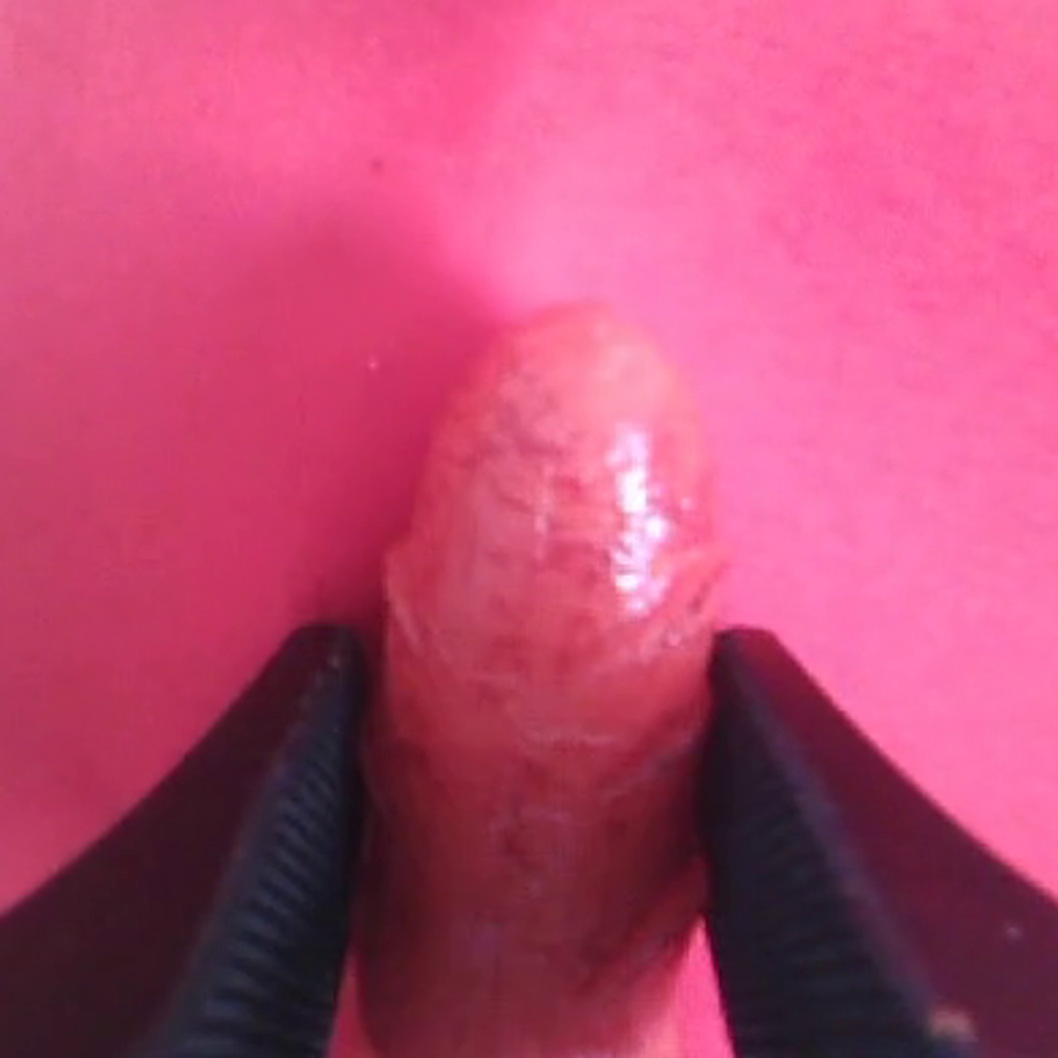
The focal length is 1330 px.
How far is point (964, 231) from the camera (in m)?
0.114
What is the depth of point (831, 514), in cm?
11.8
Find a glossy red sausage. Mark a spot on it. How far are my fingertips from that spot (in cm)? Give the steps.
Where the fingertips would meet: pixel (541, 729), depth ≈ 12.0 cm
Glossy red sausage: pixel (533, 896), depth ≈ 9.8 cm
Forward = object depth - fingertip depth = 9.8 - 12.0 = -2.2 cm
Right of the fingertips ≈ -0.1 cm
Down from the fingertips ≈ 0.6 cm
Total distance = √(forward² + right² + down²) = √((-2.2)² + (-0.1)² + 0.6²) = 2.3 cm
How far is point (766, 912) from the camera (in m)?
0.074
